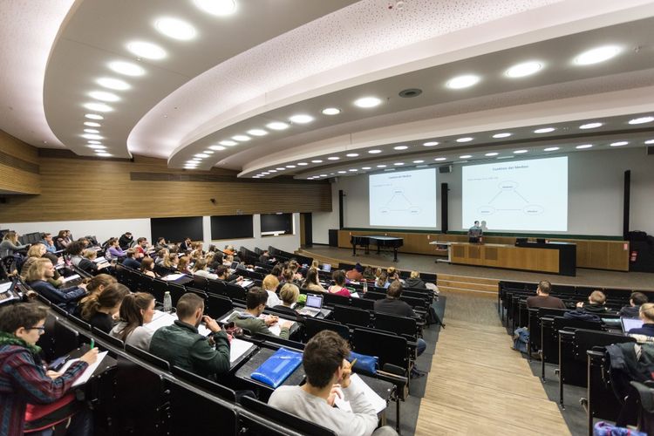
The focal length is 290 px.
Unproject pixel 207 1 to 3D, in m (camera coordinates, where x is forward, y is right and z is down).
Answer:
(2.45, -1.00, -1.80)

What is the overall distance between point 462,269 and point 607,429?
9.96 metres

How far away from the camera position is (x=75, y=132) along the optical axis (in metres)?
6.72

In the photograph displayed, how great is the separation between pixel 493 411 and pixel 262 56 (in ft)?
16.9

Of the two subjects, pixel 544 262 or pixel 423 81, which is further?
pixel 544 262

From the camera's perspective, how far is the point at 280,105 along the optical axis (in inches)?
189

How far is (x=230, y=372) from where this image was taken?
7.12 ft

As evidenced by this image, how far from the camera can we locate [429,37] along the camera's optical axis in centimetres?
357

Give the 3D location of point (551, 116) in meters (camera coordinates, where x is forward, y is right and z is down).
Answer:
(5.68, 4.33, -1.96)

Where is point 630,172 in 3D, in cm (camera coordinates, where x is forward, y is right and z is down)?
(1018, 1048, -158)

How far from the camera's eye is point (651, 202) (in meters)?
10.1

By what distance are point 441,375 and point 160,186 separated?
12386 millimetres

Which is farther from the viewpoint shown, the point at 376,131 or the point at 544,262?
the point at 544,262

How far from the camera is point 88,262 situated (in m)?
5.87

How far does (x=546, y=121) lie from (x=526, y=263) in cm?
640

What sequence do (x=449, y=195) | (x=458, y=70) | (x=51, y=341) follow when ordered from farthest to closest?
1. (x=449, y=195)
2. (x=458, y=70)
3. (x=51, y=341)

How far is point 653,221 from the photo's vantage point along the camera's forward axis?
1006cm

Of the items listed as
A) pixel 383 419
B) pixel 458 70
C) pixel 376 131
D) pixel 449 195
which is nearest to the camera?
pixel 383 419

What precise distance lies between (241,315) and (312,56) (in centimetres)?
341

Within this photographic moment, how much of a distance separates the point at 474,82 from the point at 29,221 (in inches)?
525

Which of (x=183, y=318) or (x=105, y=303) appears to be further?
(x=105, y=303)

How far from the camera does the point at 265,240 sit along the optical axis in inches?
632

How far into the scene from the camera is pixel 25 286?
4.08 meters
